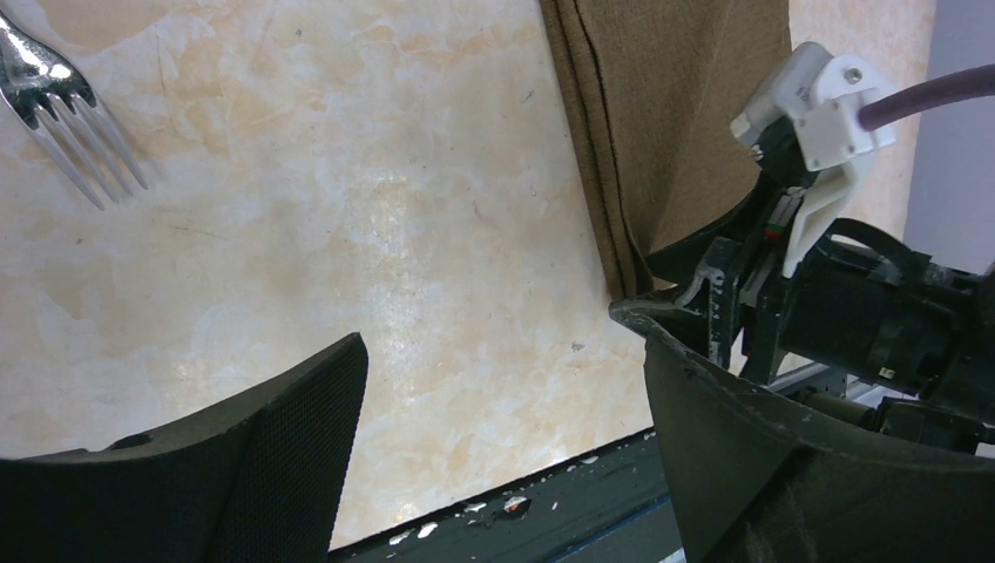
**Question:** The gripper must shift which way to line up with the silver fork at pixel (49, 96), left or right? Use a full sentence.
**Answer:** To center on the silver fork at pixel (49, 96), the arm must translate left.

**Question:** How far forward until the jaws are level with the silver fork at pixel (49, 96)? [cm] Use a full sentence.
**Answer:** The along-axis distance from the fingertips to the silver fork at pixel (49, 96) works out to 7.6 centimetres.

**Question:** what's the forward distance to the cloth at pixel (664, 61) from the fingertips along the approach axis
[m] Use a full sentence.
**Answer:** Projected onto the approach axis, the distance from the fingertips to the cloth at pixel (664, 61) comes to 0.247 metres.

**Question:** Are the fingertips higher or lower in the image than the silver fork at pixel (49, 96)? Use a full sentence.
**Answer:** In the image, the fingertips appear lower than the silver fork at pixel (49, 96).

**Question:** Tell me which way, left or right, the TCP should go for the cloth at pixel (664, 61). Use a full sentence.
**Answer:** The side of the gripper that the cloth at pixel (664, 61) is on is the right.

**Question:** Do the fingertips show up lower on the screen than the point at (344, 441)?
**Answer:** No.

